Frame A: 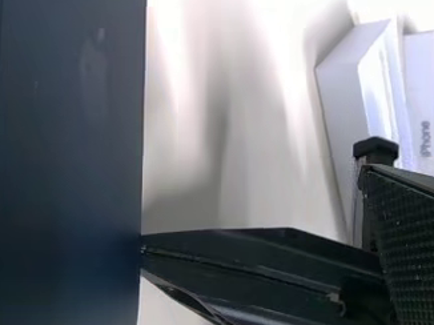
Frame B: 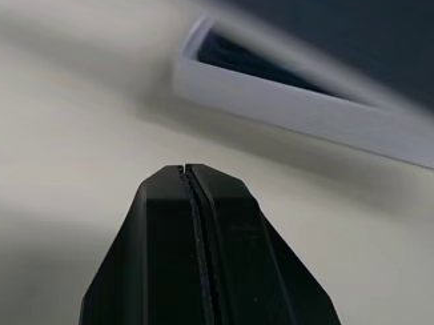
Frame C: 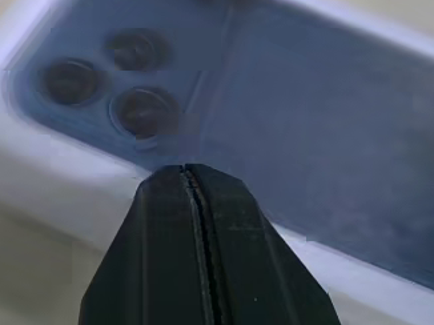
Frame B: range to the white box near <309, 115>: 203 mm
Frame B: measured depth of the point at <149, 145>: 192 mm
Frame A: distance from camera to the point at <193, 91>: 170 mm
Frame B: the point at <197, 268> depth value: 68 mm
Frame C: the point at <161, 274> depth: 65 mm
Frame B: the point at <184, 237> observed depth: 71 mm
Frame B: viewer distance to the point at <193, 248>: 70 mm
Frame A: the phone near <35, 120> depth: 70 mm
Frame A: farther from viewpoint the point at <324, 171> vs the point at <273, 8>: The point at <324, 171>
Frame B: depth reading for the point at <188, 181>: 86 mm
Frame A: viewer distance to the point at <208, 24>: 177 mm
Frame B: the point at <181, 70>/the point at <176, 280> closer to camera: The point at <176, 280>
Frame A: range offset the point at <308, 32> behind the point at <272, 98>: 34 mm
